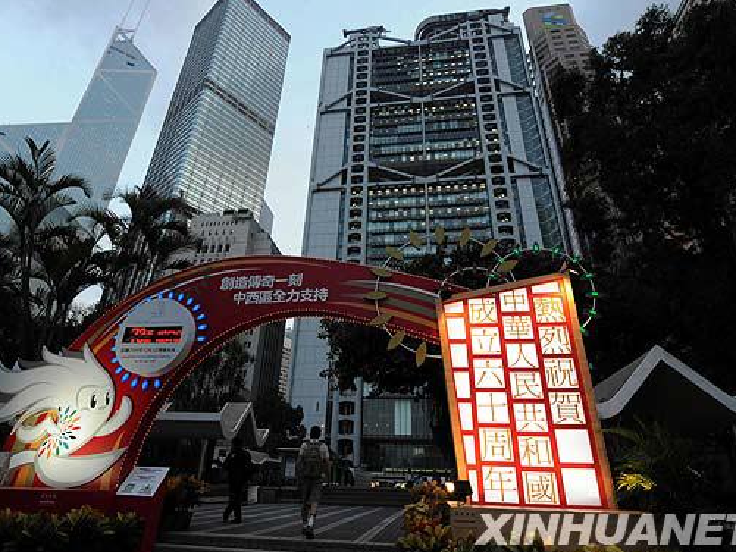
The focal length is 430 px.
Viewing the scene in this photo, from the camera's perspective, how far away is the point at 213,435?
16.8m

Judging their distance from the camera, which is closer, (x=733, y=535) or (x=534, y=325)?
(x=733, y=535)

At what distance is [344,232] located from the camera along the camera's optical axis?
2792 inches

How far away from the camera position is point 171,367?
8.56 m

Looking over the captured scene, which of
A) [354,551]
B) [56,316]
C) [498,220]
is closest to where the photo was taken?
[354,551]

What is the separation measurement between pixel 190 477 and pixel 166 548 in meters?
2.13

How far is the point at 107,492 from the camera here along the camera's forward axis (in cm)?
695

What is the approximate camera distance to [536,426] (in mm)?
6942

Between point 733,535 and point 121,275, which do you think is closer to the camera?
point 733,535

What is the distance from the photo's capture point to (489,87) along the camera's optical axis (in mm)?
80231

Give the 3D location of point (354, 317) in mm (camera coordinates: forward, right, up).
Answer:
(8836, -275, -869)

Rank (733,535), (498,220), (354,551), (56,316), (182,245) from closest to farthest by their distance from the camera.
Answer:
(733,535) → (354,551) → (56,316) → (182,245) → (498,220)

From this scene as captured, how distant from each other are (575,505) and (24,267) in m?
14.9

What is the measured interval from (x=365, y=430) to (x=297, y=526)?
177 ft

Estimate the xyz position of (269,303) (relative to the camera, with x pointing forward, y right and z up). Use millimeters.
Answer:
(9051, -2099, -581)

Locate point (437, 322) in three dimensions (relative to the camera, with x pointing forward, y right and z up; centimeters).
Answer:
(830, 134, -90)

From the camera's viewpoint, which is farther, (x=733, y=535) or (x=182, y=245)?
(x=182, y=245)

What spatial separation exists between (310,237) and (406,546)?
66424mm

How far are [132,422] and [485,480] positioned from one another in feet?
21.7

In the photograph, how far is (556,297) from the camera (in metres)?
7.87

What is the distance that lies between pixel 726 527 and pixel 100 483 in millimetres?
9697

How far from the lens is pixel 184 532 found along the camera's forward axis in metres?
7.66

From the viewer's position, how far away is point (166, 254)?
15.1 m
